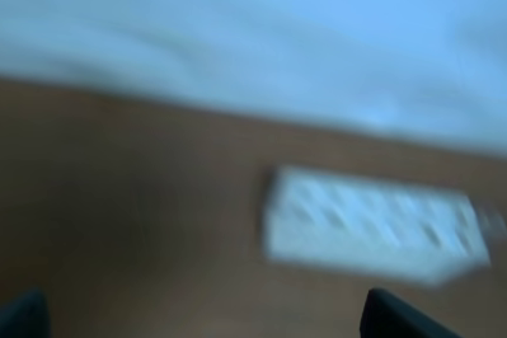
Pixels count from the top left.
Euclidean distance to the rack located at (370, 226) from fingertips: 31.4 centimetres
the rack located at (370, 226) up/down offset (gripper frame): 14.4 centimetres down
